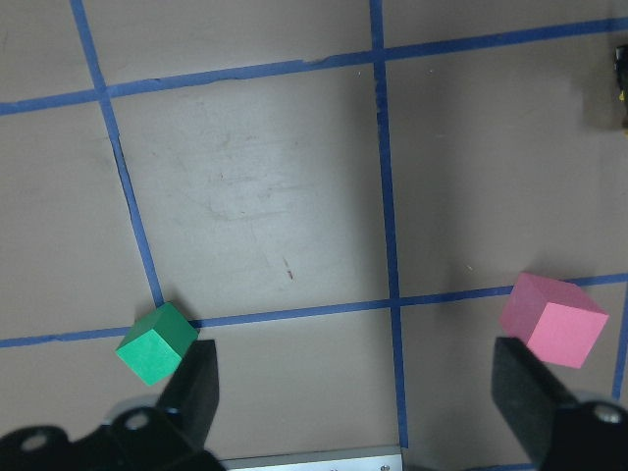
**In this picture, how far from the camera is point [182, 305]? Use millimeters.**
472 mm.

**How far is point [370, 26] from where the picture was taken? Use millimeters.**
375 mm.

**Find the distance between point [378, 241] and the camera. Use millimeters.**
446 mm.

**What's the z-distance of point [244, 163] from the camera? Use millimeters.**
417 mm.

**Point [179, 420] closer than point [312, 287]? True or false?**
True.

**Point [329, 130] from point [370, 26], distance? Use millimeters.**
91 mm.

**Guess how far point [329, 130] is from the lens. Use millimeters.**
407 mm.

